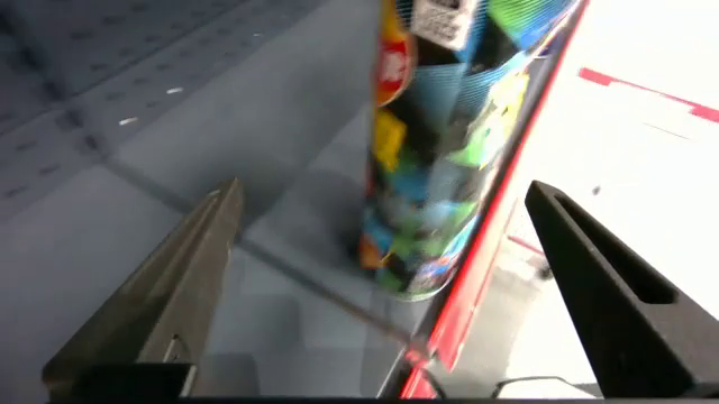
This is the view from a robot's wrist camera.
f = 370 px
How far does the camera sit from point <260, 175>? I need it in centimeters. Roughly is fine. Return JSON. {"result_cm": 31}
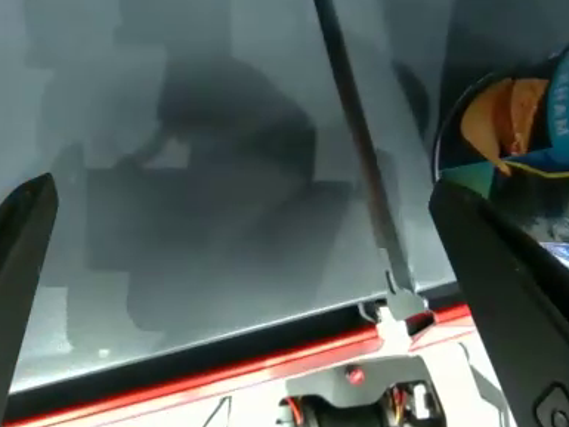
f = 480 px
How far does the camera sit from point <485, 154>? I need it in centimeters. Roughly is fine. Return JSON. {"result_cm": 14}
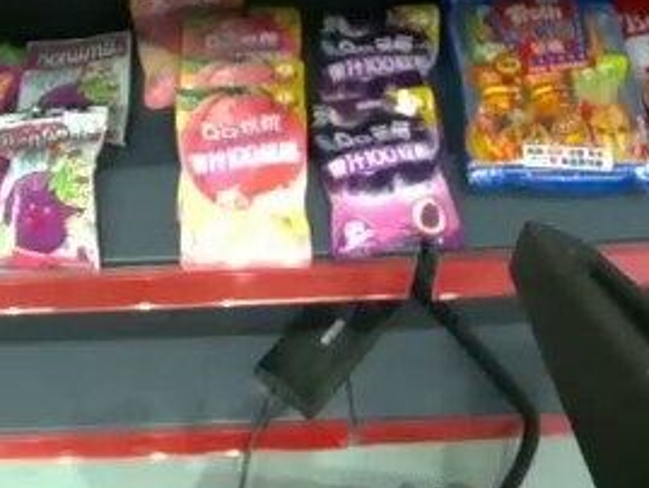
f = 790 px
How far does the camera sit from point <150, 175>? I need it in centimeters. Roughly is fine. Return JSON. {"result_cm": 70}
